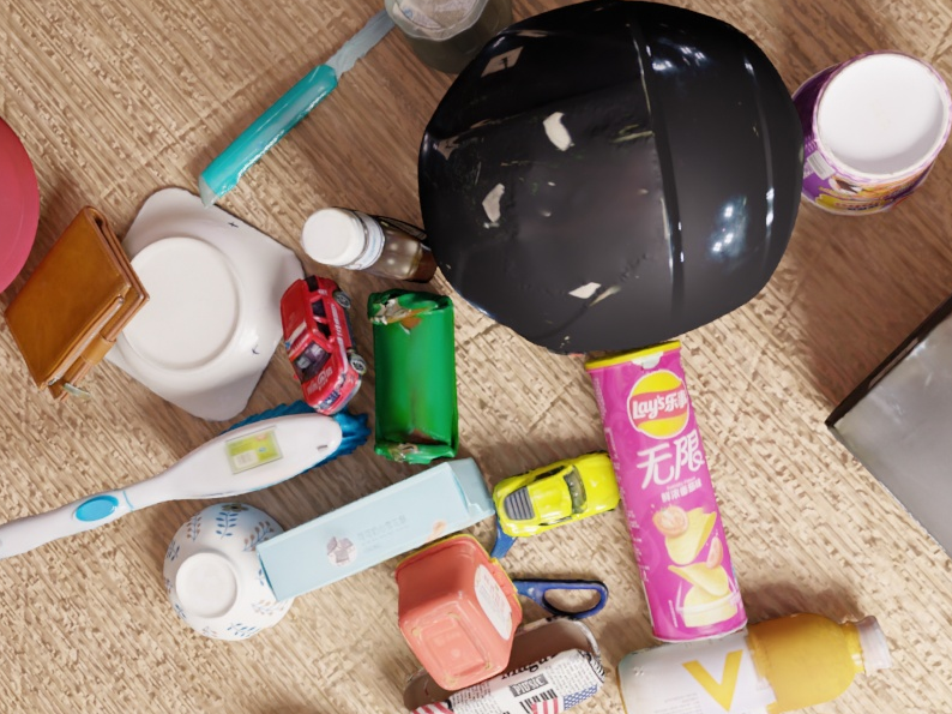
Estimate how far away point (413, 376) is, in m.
0.785
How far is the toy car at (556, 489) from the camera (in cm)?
82.9
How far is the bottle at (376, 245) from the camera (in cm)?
77.9
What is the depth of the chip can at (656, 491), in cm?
80.4
